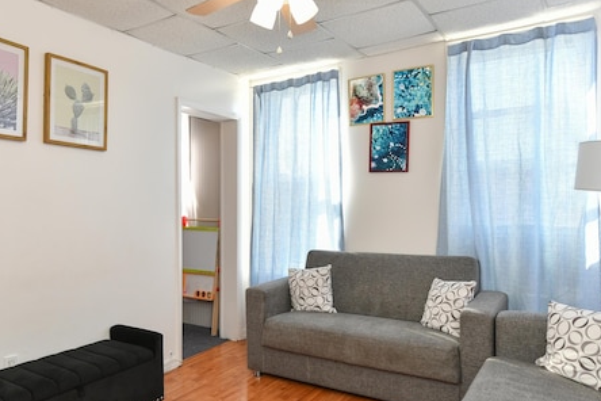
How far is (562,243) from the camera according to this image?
3178mm

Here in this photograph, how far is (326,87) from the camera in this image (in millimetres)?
4135

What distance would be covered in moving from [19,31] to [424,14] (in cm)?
251

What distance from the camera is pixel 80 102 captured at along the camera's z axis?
2.95 metres

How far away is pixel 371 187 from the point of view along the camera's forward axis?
3987 mm

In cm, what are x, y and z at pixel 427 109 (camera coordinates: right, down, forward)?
(99, -72, 376)

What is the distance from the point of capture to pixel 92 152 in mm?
3040

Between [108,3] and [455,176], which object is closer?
[108,3]

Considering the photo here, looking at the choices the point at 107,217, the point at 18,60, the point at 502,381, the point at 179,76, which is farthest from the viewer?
the point at 179,76

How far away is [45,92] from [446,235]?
2967 mm

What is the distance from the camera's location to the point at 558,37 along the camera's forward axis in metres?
3.25

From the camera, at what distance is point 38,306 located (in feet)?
8.73

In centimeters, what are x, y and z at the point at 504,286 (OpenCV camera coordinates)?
(144, 62, 335)

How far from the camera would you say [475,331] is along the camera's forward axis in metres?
2.75

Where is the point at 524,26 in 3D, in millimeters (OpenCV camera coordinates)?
(1555, -1208, 3392)

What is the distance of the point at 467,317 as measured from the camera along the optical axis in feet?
9.13

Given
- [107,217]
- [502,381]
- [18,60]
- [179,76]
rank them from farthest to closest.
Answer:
[179,76] > [107,217] > [18,60] > [502,381]

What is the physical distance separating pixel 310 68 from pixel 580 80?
2081mm

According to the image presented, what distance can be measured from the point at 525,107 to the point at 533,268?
112 centimetres

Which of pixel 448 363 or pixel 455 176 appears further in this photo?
pixel 455 176

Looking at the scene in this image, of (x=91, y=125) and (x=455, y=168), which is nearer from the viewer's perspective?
(x=91, y=125)

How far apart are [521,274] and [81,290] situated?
9.87 feet

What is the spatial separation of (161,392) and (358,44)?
2.89 m
